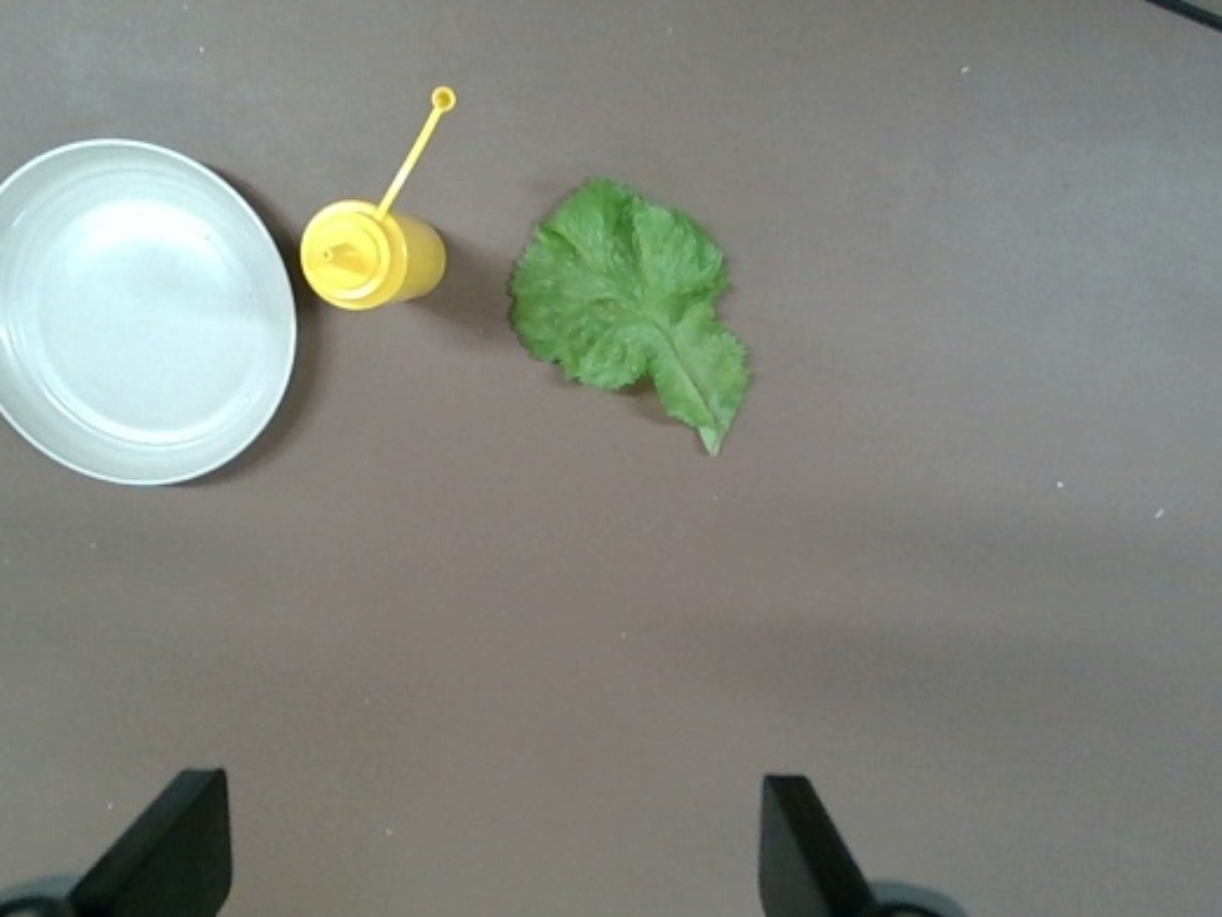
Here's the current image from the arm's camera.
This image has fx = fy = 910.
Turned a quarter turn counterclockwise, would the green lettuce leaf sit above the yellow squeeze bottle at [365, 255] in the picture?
Yes
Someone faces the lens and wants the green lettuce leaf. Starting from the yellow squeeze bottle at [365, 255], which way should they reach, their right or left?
Left
